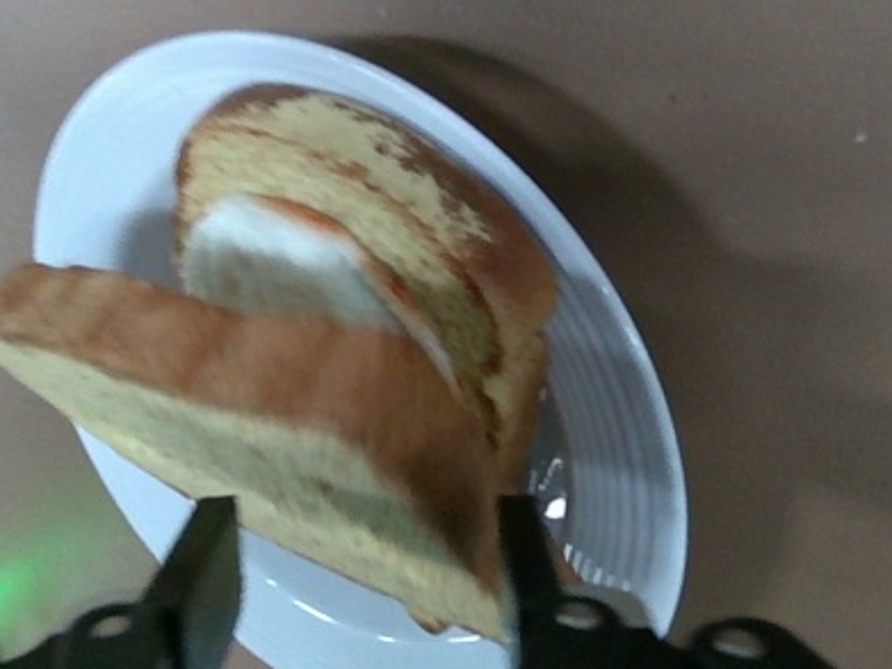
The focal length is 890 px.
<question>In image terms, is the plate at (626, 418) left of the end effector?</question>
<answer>no</answer>
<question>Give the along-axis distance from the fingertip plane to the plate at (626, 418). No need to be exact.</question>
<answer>about 3 centimeters</answer>
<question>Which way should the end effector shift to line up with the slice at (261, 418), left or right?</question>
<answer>left</answer>
